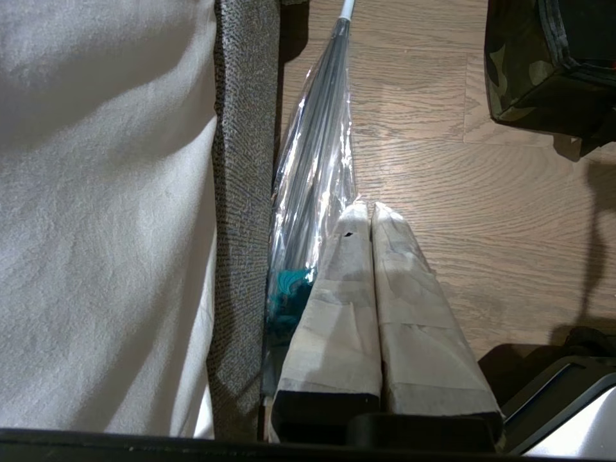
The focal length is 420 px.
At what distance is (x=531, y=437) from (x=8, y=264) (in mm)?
399

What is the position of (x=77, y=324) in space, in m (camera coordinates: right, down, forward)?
(-0.077, 0.031, 0.142)

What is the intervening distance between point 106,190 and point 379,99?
51.1 cm

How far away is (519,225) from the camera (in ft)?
1.915

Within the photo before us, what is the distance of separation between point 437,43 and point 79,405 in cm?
62.6

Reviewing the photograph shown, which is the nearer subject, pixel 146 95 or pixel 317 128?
pixel 146 95

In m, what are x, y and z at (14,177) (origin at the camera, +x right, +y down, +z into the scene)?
(-0.081, -0.015, 0.118)

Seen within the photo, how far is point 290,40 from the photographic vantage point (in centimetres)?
62.1

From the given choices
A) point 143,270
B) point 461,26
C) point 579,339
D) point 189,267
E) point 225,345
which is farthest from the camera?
point 461,26

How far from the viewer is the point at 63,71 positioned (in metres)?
0.131

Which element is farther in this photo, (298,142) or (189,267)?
(298,142)

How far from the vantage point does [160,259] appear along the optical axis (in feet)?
0.638

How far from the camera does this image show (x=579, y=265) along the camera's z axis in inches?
22.64

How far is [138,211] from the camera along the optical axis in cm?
18.3

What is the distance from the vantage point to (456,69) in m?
0.600

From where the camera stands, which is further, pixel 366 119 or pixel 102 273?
pixel 366 119

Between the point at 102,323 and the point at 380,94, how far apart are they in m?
0.539

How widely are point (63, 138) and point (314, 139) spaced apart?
46.5 centimetres

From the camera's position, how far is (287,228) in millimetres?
538

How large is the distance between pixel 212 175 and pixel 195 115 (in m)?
0.043

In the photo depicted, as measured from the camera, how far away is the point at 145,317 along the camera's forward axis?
182 mm

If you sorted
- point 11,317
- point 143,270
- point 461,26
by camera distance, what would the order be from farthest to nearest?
point 461,26 > point 143,270 > point 11,317

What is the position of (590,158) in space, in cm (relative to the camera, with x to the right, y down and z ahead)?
(40.5, -10.4, 58.0)
